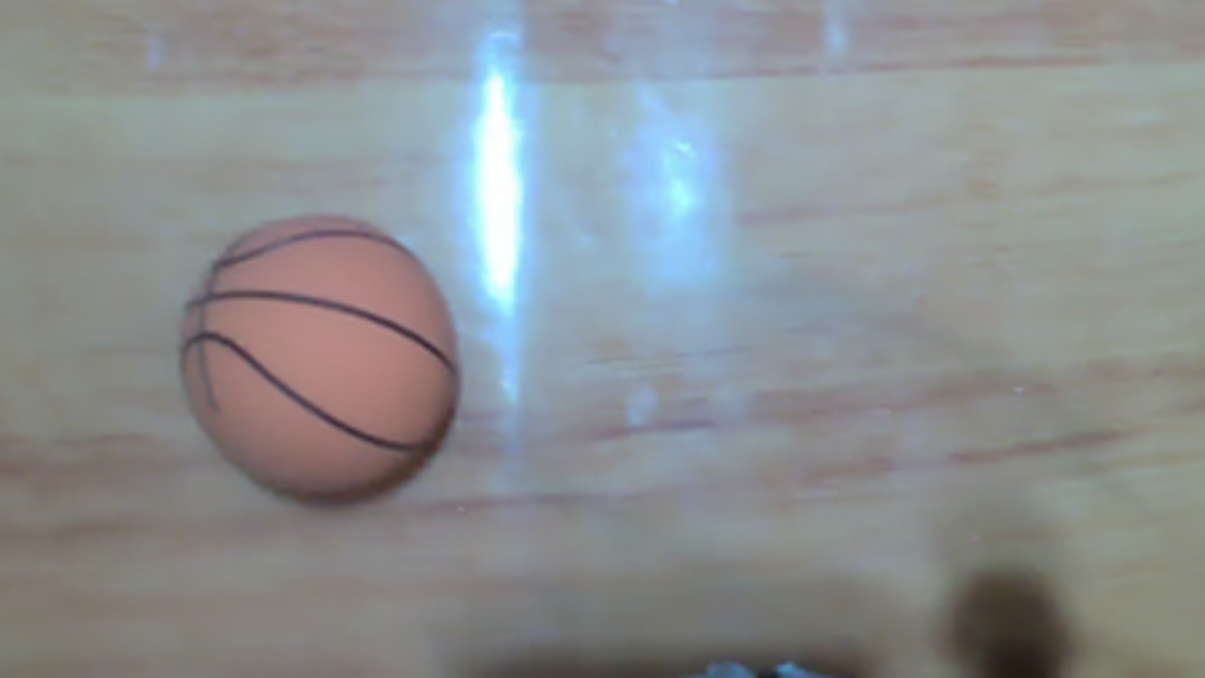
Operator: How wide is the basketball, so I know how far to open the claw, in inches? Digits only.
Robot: 2.3
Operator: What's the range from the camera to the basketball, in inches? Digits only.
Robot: 12.1
